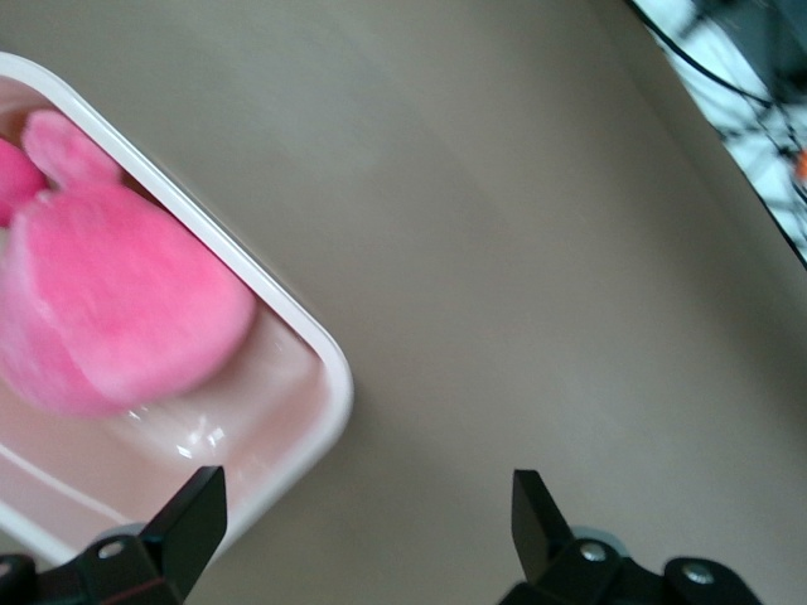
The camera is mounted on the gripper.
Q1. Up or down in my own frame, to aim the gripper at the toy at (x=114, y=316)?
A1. The gripper should go up.

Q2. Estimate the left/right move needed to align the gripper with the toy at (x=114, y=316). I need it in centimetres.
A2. Close to 18.3 centimetres to the left.

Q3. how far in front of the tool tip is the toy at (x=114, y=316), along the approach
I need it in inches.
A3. Roughly 6.5 inches ahead of the tips.

